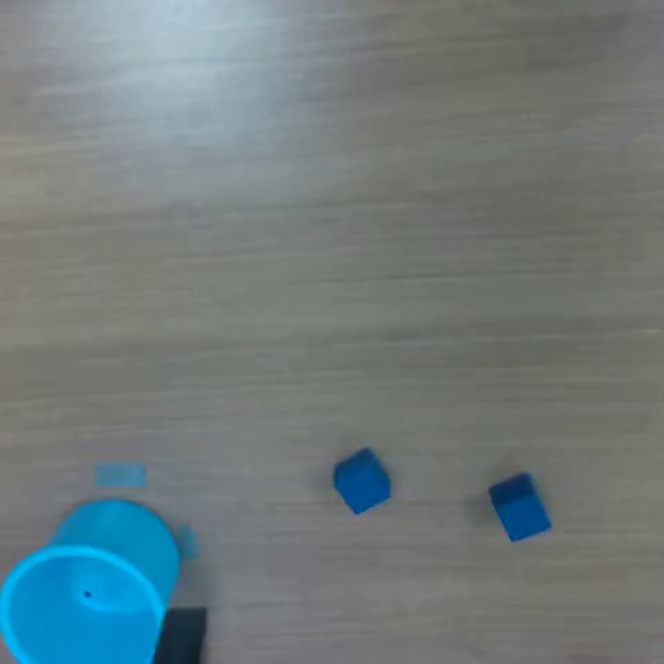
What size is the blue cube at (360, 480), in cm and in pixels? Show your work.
Actual span ≈ 3.2 cm
Edges: (348, 459), (375, 505)
Span in the image = √((375 - 348)² + (505 - 459)²) = 53 px
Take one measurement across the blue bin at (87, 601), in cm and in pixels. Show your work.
Actual span ≈ 9.6 cm
Edges: (6, 582), (174, 582)
Span in the image = 174 - 6 = 168 px
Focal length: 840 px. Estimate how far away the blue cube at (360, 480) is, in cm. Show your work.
Distance = focal length × actual span / span in the image = 840 × 3.2 / 53 = 50.7 cm
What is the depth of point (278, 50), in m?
0.46
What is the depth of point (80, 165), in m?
0.48
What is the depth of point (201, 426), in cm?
52.5
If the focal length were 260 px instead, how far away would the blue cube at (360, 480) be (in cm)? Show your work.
Distance = focal length × actual span / span in the image = 260 × 3.2 / 53 = 15.7 cm
